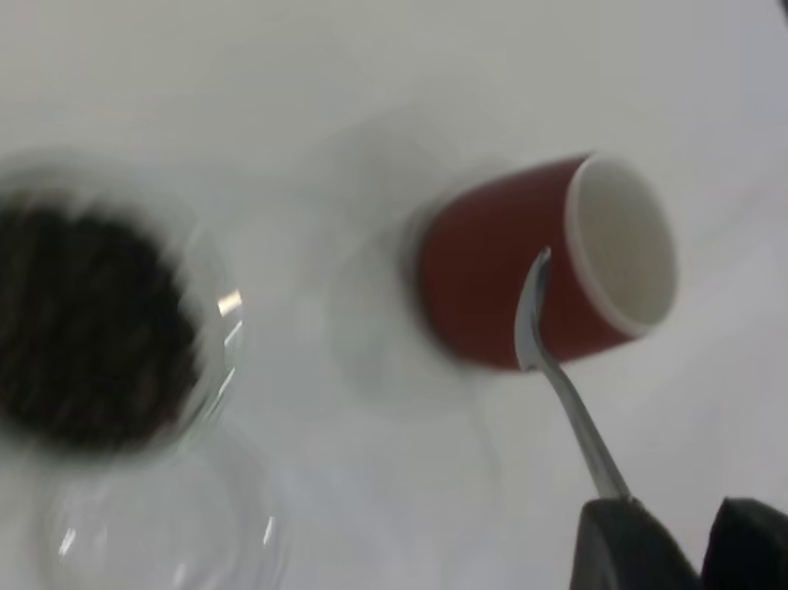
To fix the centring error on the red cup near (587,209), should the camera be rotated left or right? right
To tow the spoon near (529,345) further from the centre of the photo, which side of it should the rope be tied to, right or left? right
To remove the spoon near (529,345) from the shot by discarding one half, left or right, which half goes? right
